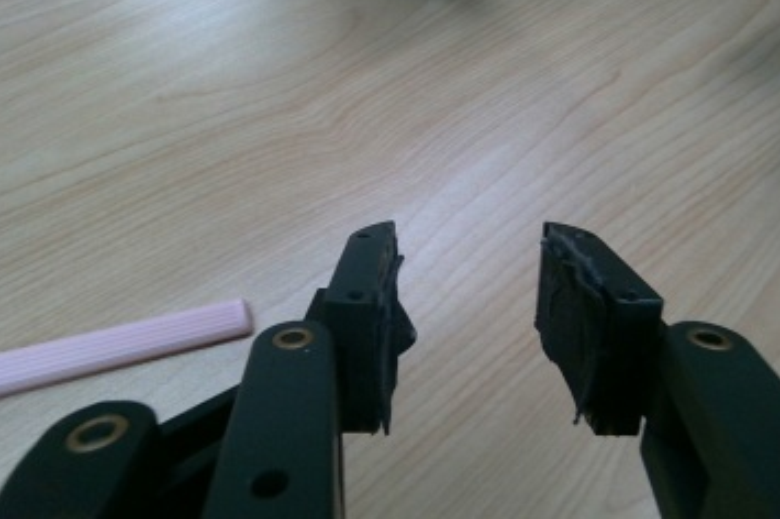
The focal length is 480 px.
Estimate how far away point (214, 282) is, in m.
0.168
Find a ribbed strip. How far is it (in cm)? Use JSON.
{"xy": [97, 346], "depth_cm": 15.4}
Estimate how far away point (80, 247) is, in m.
0.164
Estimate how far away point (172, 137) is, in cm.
18.5
